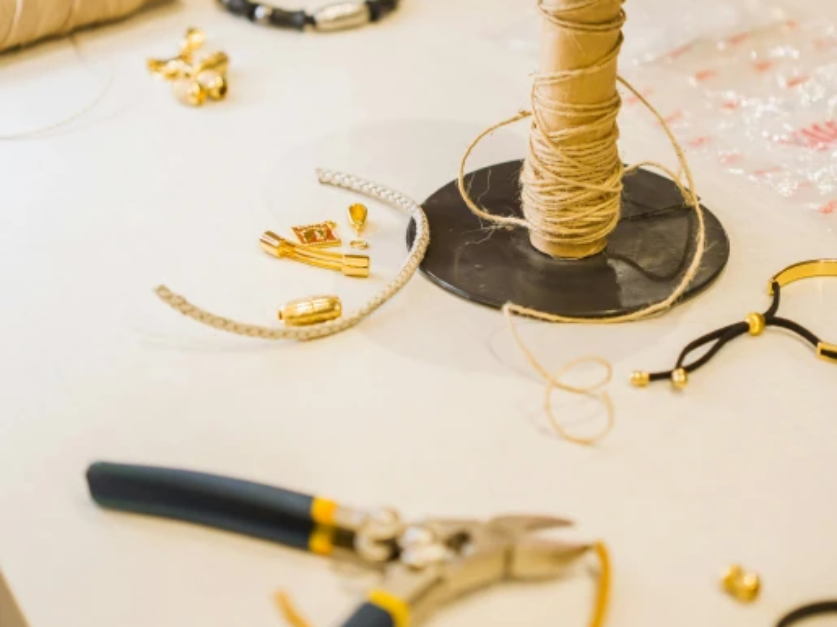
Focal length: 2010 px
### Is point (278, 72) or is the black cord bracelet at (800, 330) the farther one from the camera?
Point (278, 72)

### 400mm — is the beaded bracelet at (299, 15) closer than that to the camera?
No

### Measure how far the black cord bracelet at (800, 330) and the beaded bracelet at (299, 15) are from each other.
269mm

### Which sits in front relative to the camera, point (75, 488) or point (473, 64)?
Point (75, 488)

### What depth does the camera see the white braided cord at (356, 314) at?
641mm

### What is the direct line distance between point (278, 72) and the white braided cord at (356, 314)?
174mm

